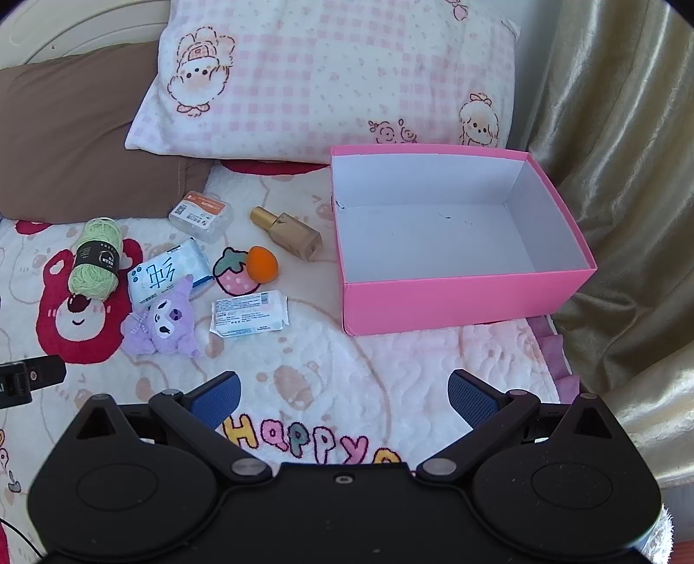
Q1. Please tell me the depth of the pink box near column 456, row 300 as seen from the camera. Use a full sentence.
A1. The camera is separated from the pink box near column 456, row 300 by 12.1 inches.

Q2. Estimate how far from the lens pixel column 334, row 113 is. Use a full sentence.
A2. The camera depth at pixel column 334, row 113 is 17.5 inches.

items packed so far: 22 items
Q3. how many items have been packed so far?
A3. 22 items

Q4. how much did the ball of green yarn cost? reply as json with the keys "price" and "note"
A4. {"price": null, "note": "can't tell the price from the photo"}

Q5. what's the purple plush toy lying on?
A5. the patterned bed cover

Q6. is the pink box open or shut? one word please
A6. open

